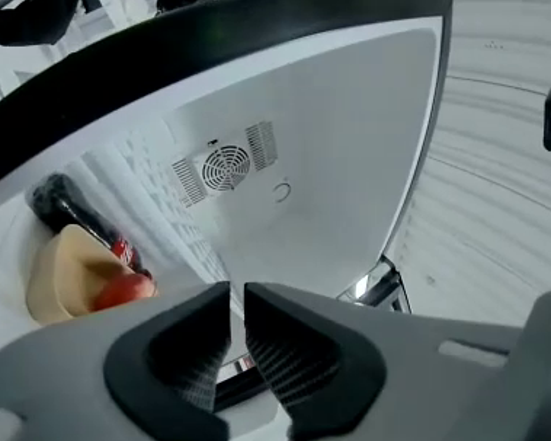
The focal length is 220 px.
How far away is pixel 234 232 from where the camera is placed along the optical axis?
17.89 inches

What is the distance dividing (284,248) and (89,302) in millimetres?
337

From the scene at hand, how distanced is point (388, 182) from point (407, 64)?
14.9 centimetres

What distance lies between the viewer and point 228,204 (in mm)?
398

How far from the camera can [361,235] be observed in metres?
0.401

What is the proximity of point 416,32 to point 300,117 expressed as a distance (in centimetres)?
23.1

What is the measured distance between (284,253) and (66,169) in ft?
1.276

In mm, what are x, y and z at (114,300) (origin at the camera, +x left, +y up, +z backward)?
(188, -105, -221)

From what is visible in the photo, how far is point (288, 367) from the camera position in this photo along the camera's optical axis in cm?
9.0

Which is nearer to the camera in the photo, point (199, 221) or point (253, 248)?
point (199, 221)

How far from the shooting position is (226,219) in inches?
16.47

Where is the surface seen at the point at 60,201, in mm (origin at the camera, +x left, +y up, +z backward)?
(250, 10, -185)

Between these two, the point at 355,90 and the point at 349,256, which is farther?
the point at 349,256

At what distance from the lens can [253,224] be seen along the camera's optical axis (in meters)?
0.473

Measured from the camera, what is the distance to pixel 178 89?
0.062 m

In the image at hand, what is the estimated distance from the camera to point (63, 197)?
18.9 centimetres

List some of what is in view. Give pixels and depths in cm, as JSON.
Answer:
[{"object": "dark bottle", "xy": [67, 210], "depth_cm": 19.1}]

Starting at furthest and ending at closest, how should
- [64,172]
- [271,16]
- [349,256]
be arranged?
[349,256] → [64,172] → [271,16]
